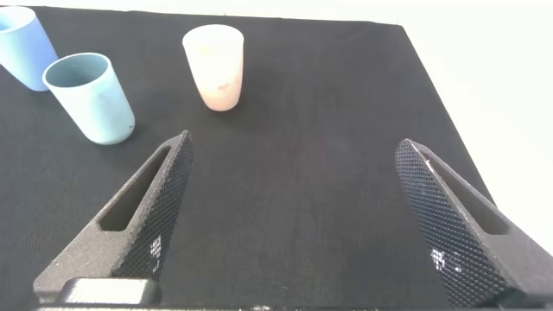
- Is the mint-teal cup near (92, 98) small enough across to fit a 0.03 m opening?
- no
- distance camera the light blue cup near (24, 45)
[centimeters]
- 39 cm
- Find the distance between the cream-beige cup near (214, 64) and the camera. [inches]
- 14 in
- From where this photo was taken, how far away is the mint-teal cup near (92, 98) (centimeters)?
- 32 cm
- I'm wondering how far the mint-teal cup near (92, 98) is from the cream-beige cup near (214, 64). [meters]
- 0.15 m
